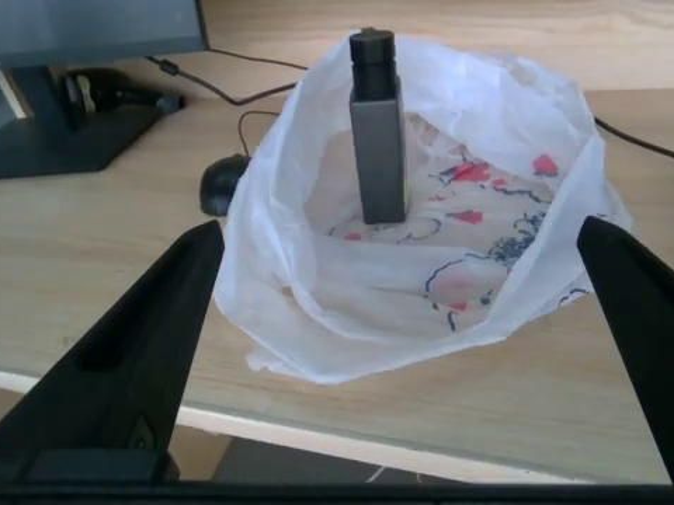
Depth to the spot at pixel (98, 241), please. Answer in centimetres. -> around 43.9 centimetres
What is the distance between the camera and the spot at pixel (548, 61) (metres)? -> around 0.573 metres
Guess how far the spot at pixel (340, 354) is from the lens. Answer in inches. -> around 10.2 inches
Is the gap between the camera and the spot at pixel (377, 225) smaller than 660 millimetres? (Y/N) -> Y
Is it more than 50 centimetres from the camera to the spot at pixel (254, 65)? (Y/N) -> Y
